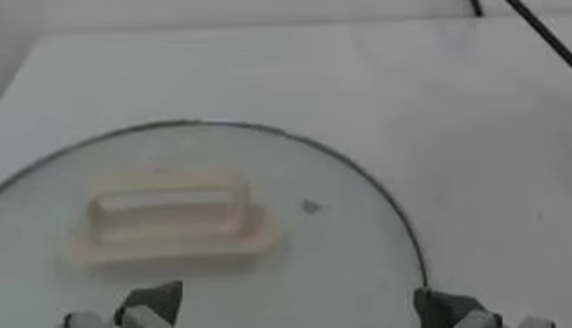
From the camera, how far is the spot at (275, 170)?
37.3 centimetres

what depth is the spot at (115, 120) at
42.5 centimetres

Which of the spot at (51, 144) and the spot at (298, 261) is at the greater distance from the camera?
The spot at (51, 144)

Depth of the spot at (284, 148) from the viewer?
39.3 centimetres

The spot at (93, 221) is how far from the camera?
28.1 centimetres

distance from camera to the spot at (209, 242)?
28.5 centimetres

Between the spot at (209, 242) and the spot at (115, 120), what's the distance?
18.1 centimetres

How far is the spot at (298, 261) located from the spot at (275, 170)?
7.7 centimetres

